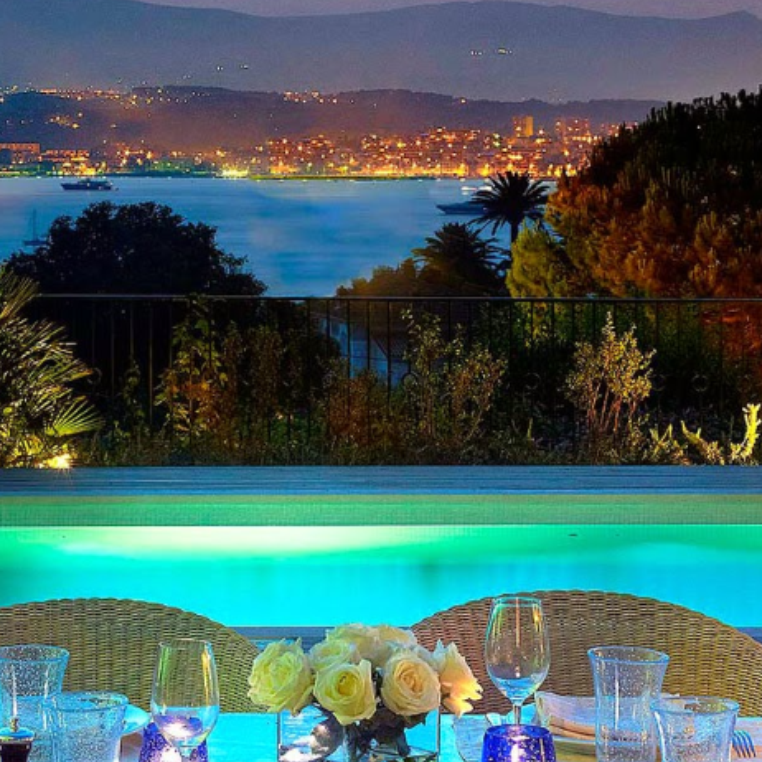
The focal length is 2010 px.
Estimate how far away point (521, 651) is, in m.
2.58
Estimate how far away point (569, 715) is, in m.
2.80
